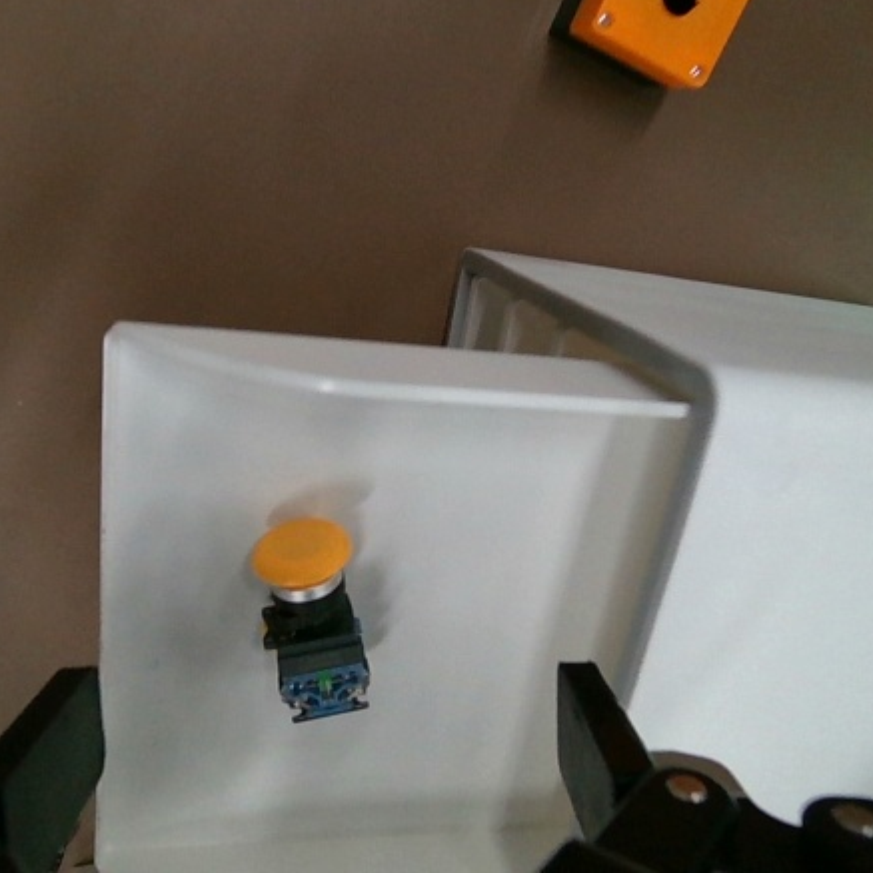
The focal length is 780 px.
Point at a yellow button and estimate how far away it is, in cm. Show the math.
Location: (306, 552)
Endpoints: (252, 553), (350, 553)
Size in the image = 350 - 252 = 98 px
Physical size ~ 3.7 cm
Distance = focal length * physical size / size in the image = 780 * 3.7 / 98 = 29.4 cm
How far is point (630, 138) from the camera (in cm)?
50.3
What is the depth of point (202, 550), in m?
0.306
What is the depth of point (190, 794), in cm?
35.1
